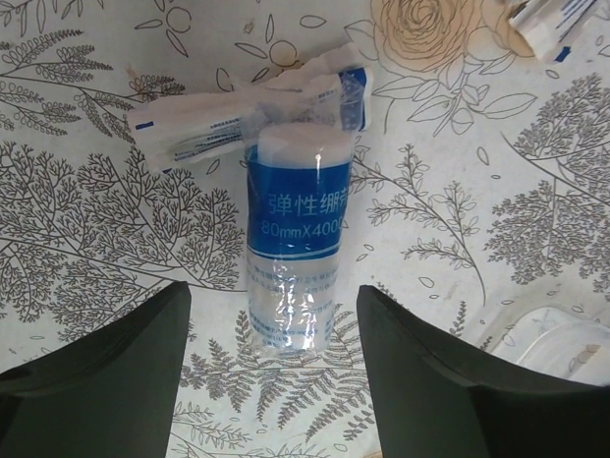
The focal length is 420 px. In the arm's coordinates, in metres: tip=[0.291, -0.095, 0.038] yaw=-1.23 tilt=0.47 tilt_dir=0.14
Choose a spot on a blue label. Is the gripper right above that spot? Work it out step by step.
Blue label: pixel (298, 198)
Spot straight below the gripper: (274, 289)
Offset right in the picture ≈ 0.007 m
Offset up in the picture ≈ 0.036 m
Picture right, in the arm's axes = (cos(yaw), sin(yaw)) = (cos(-1.23), sin(-1.23)) = (0.334, -0.942)
Picture up, in the arm's axes = (-sin(yaw), cos(yaw)) = (0.942, 0.334)
Move = offset right * picture right + offset up * picture up = 0.007 * (0.334, -0.942) + 0.036 * (0.942, 0.334) = (0.036, 0.005) m
New position = tip + move = (0.291, -0.095) + (0.036, 0.005) = (0.327, -0.090) m
Distance to move = sqrt(0.036^2 + 0.005^2) = 0.036 m
Lined up (within 0.02 m)? 0.036 >= 0.02, so no
